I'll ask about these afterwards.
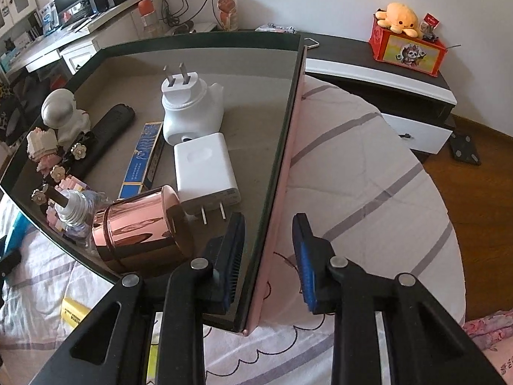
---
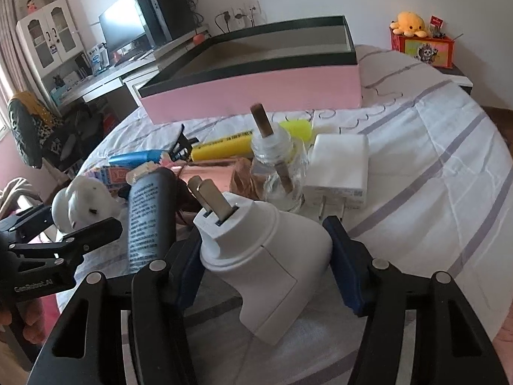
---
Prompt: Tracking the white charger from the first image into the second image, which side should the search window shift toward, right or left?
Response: right

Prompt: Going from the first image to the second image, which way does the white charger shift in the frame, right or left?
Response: right

